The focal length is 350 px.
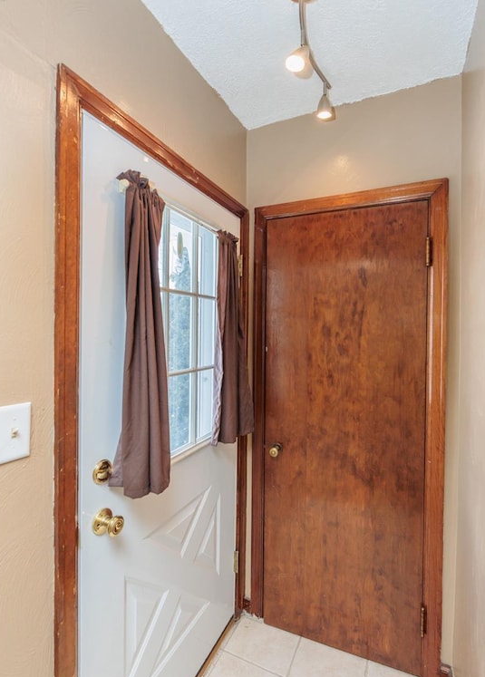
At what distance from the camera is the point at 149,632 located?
112 cm

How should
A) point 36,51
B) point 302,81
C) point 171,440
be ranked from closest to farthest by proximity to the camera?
1. point 36,51
2. point 171,440
3. point 302,81

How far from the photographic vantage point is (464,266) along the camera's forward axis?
1309 mm

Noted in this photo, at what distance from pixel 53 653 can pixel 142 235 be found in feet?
3.61

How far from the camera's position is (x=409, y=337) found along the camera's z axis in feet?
4.83

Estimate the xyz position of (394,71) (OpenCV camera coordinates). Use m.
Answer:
(0.61, -1.06, 1.46)

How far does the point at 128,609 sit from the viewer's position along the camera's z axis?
41.0 inches

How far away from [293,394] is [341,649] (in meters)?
1.21

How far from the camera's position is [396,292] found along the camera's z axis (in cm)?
151

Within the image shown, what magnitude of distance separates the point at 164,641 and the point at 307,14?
2.21 m

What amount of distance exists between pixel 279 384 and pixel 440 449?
0.75m

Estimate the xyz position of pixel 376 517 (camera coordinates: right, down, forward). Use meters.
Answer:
(0.60, 0.81, 1.49)

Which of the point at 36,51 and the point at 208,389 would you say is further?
the point at 208,389

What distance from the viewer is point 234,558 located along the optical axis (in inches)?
66.6

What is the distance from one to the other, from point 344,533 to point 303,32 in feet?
6.23

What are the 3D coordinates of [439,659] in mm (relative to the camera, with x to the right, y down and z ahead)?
(823, 1342, 1347)

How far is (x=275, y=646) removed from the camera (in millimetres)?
1553

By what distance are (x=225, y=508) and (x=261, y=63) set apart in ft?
6.21

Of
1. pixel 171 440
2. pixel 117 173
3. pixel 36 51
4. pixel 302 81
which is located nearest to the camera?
pixel 36 51

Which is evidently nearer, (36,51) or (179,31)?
(36,51)

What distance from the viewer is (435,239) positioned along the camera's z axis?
1435mm

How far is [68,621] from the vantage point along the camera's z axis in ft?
2.80

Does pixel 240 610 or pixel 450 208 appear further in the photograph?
pixel 240 610
